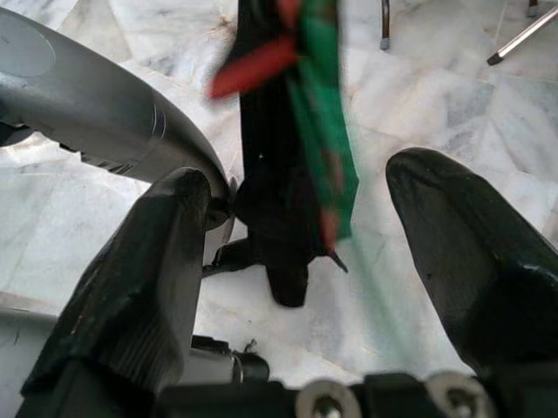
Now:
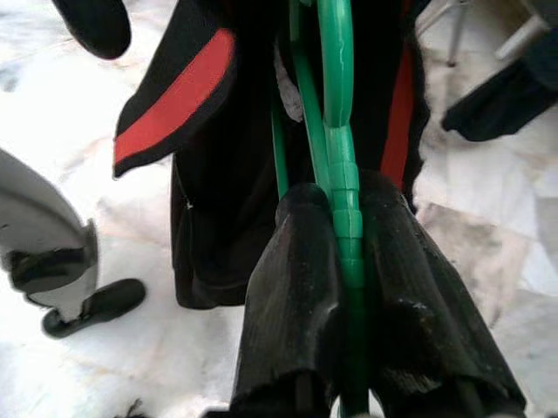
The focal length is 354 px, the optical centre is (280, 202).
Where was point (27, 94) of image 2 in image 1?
[180, 77]
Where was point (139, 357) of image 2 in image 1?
[256, 306]
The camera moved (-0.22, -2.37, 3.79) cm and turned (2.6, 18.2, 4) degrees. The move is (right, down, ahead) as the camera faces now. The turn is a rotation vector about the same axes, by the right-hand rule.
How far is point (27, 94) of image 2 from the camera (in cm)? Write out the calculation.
Same point in image 1: (180, 77)
Lens distortion: small
Without the rotation = (180, 77) rotated by (-2.6, -18.2, -4) degrees = (35, 89)
Parallax in x = 35 - 27 = 8 px, too small to triangulate
Depth: about 86.5 cm
